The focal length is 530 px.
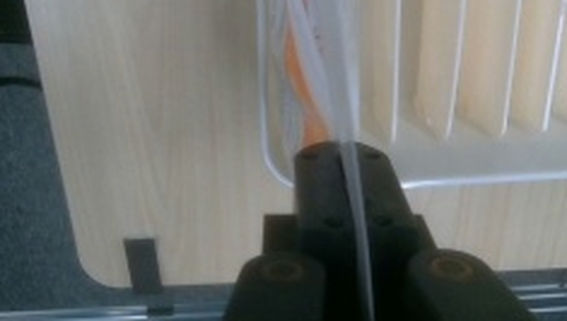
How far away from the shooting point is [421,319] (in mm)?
69

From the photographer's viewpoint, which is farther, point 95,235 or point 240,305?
point 95,235

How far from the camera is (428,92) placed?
298mm

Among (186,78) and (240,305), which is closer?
(240,305)

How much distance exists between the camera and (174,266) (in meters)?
0.364

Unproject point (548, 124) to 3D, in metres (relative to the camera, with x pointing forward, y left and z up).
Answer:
(0.282, -0.144, 0.020)

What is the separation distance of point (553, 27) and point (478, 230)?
0.146m

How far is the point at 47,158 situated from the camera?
100.6 cm

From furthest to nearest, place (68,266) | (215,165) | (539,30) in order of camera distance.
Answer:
1. (68,266)
2. (215,165)
3. (539,30)

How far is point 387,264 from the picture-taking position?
0.081m

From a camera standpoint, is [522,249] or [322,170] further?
[522,249]

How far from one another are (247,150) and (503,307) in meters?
0.270

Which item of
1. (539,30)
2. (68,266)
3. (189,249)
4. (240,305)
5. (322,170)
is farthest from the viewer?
(68,266)

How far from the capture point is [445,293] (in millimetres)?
69

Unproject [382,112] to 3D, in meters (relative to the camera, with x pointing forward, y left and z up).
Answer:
(0.302, -0.057, 0.028)

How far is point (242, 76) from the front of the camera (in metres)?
0.310

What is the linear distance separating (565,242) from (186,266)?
26.9 centimetres

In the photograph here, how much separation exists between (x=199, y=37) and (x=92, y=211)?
0.448 ft

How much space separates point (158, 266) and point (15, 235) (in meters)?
0.850

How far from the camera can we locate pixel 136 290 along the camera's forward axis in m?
0.371

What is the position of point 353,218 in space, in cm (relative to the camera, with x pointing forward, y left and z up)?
(8.7, -1.2, -1.0)

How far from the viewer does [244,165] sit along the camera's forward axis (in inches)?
13.13

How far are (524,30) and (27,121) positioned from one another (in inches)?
36.03
